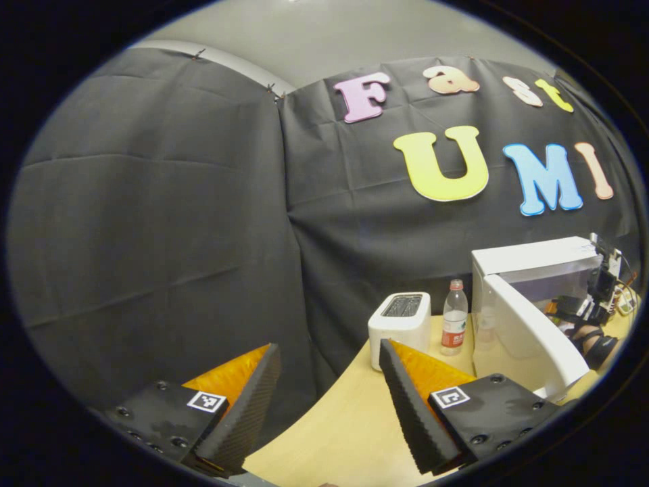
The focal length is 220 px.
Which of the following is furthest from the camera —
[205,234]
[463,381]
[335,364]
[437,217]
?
[335,364]

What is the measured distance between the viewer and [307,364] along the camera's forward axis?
80.2 centimetres

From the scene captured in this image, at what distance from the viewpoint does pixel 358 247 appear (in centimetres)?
81.9

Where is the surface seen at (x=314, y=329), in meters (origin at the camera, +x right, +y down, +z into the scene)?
(-0.051, 0.458, 0.948)

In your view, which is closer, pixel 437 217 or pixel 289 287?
pixel 437 217

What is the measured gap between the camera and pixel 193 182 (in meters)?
0.57

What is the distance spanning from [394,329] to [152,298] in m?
0.62

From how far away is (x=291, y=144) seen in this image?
93.5 cm

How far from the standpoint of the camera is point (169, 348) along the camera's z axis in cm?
42.0

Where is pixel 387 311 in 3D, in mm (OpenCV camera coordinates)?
(155, 191, 496)

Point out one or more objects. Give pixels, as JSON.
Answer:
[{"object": "desk", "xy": [334, 433]}]

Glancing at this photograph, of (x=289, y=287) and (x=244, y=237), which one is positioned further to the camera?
(x=289, y=287)

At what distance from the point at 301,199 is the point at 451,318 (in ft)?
2.46

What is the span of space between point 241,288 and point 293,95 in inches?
46.37

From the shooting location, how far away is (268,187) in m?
0.83

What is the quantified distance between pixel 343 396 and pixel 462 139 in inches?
39.74

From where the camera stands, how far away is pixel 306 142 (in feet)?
2.98

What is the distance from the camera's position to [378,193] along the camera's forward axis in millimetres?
770
